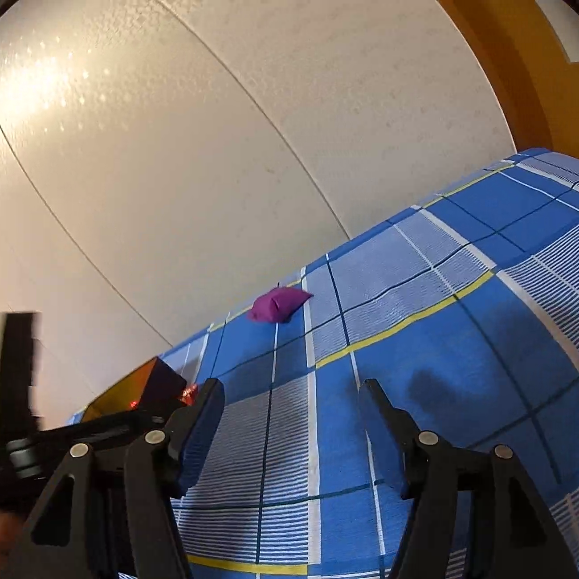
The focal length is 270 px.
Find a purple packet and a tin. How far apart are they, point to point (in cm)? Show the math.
Purple packet: pixel (277, 303), depth ≈ 29.5 cm
Tin: pixel (145, 385), depth ≈ 28.0 cm
Gap across the image ≈ 18.2 cm
Depth gap = 29.5 - 28.0 = 1.5 cm
Straight-line distance = sqrt(gap across the image^2 + depth gap^2) = sqrt(18.2^2 + 1.5^2) = 18.3 cm
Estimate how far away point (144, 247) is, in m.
0.401
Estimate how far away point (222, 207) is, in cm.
37.2
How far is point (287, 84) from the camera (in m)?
0.272
